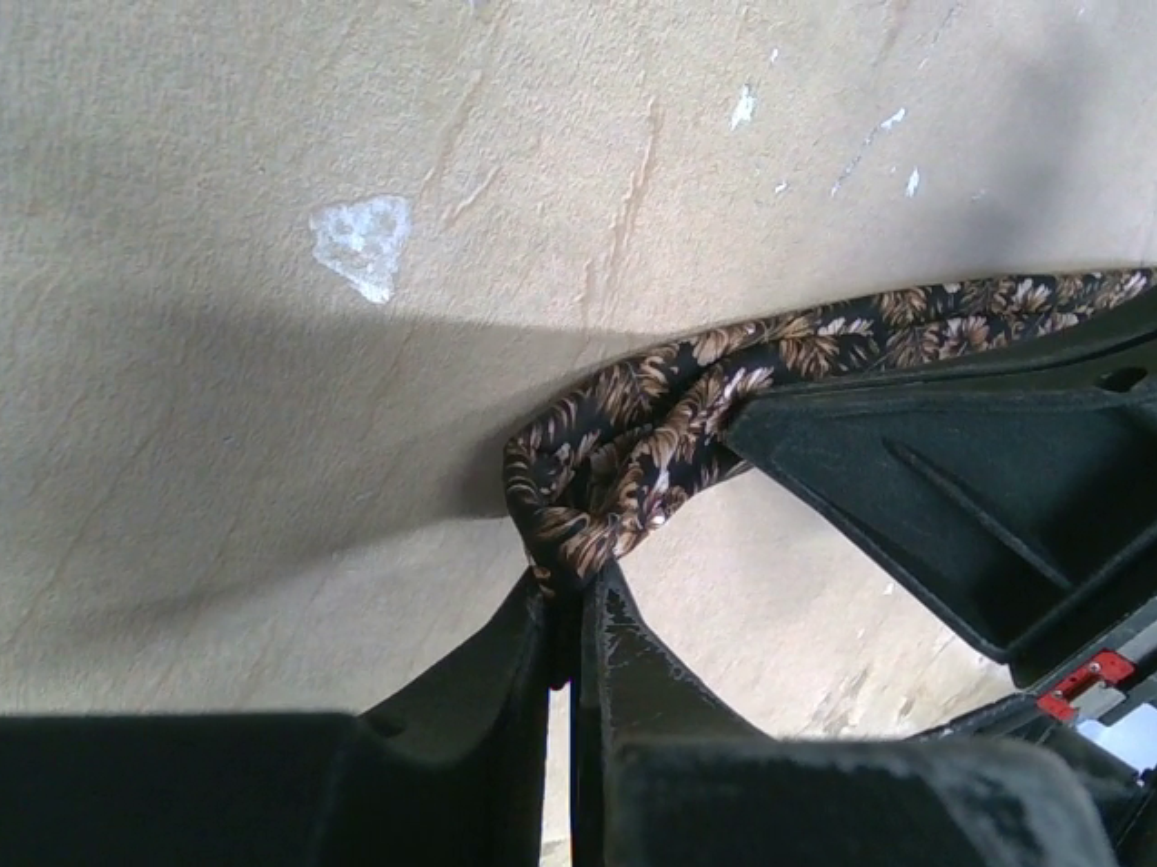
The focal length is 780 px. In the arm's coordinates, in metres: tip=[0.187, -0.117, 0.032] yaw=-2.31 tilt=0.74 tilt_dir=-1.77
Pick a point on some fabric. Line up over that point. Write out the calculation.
Fabric: at (622, 449)
Where the gripper would land: (506, 515)
Offset right in the picture ~ 0.024 m
Offset up in the picture ~ 0.012 m
Picture right, in the arm's axes = (cos(yaw), sin(yaw)) = (cos(-2.31), sin(-2.31)) = (-0.674, -0.739)
Picture up, in the arm's axes = (-sin(yaw), cos(yaw)) = (0.739, -0.674)
Move = offset right * picture right + offset up * picture up = 0.024 * (-0.674, -0.739) + 0.012 * (0.739, -0.674) = (-0.007, -0.026) m
Target = tip + move = (0.187, -0.117) + (-0.007, -0.026) = (0.180, -0.143) m
Distance to move = sqrt((-0.007)**2 + (-0.026)**2) = 0.027 m
Lined up already (within 0.02 m)? 0.027 >= 0.02, so no
